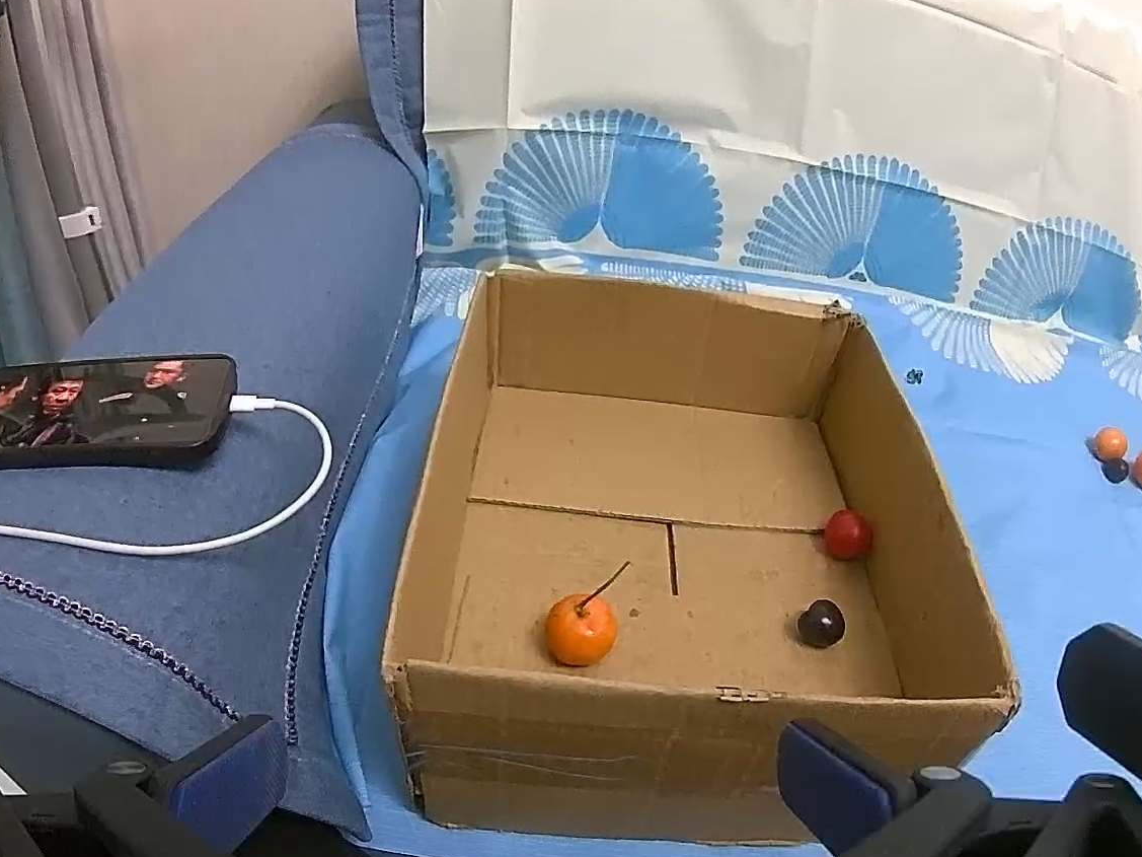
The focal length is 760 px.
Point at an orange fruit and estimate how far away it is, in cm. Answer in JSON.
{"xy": [583, 631], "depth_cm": 40.2}
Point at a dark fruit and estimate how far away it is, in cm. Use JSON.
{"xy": [819, 622], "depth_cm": 42.1}
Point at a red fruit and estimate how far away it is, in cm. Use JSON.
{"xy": [847, 534], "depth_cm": 47.0}
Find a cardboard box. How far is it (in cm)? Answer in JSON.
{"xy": [684, 433], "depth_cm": 56.8}
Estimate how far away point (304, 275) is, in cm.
50.0
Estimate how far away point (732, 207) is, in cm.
74.2
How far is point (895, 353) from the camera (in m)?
0.696
